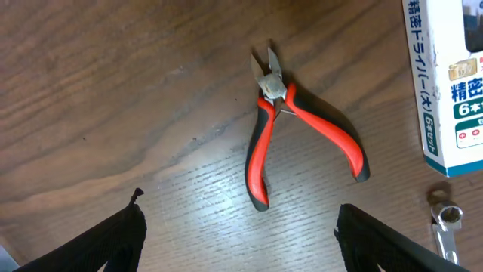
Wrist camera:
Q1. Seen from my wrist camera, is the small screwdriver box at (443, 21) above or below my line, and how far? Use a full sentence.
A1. Seen from the wrist camera, the small screwdriver box sits off the gripper axis vertically, at 72 millimeters up.

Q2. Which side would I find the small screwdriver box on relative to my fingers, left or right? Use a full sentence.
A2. In this image, the small screwdriver box sits on the gripper's right.

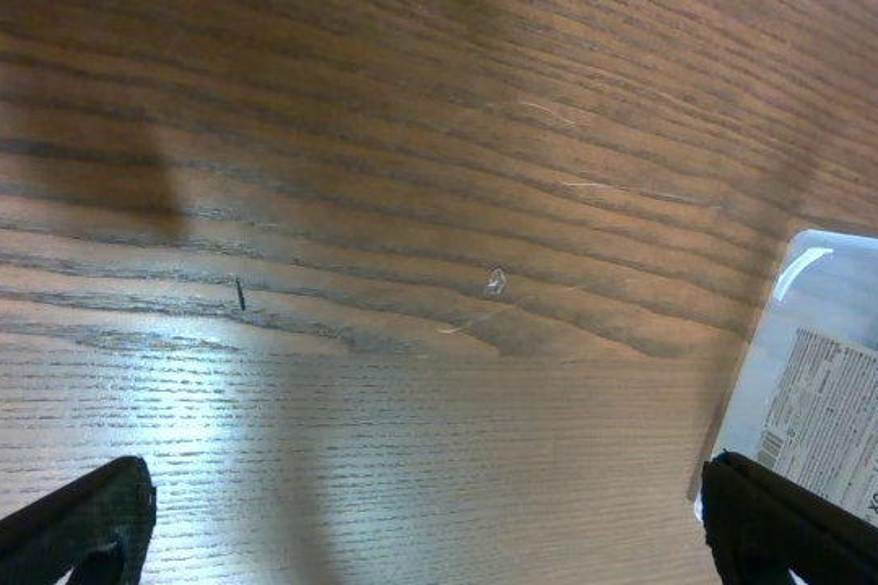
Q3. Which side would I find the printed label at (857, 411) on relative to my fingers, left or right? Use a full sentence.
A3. In this image, the printed label at (857, 411) sits on the gripper's right.

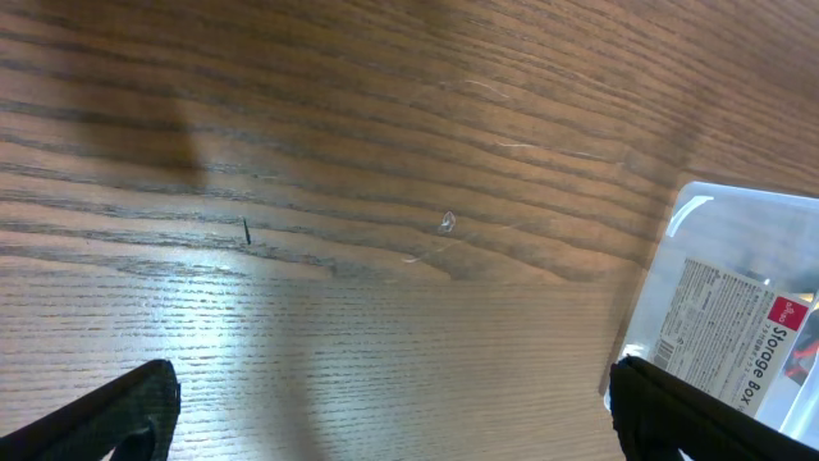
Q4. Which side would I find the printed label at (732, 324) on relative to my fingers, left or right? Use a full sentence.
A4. In this image, the printed label at (732, 324) sits on the gripper's right.

